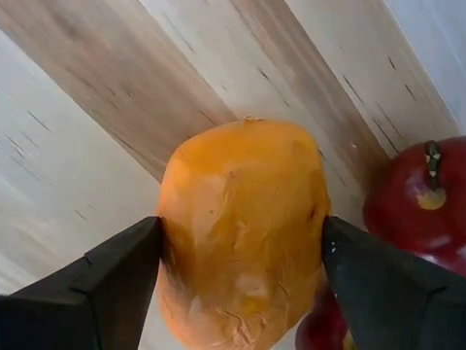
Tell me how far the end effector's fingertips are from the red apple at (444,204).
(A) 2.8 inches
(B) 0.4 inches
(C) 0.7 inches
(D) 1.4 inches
(A)
